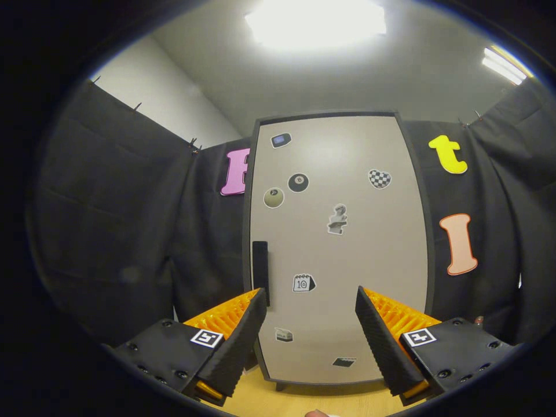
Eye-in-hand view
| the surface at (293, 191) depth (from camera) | 386 millimeters. |
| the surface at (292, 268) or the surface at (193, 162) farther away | The surface at (193, 162). |
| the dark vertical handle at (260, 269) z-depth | 336 millimeters. |
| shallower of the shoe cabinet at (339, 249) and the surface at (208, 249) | The shoe cabinet at (339, 249). |
